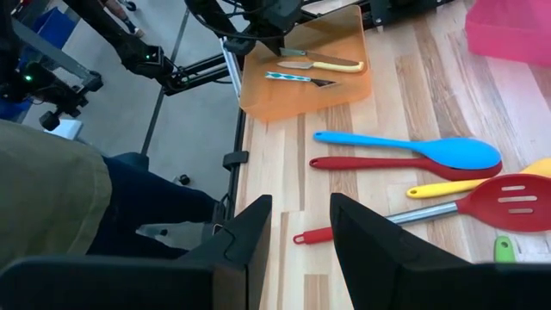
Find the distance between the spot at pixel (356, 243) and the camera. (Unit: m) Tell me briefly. I'd estimate 0.079 metres.
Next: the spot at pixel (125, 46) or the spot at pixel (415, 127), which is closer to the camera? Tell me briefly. the spot at pixel (415, 127)
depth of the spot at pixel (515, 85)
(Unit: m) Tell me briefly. 0.413 metres.
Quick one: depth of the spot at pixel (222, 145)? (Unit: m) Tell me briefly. It's roughly 1.942 metres from the lens.
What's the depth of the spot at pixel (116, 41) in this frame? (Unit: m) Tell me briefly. 0.658 metres.
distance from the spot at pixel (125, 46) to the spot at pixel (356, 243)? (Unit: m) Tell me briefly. About 0.767 metres, straight-line.
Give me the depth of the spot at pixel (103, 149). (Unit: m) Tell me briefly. It's about 2.599 metres away.
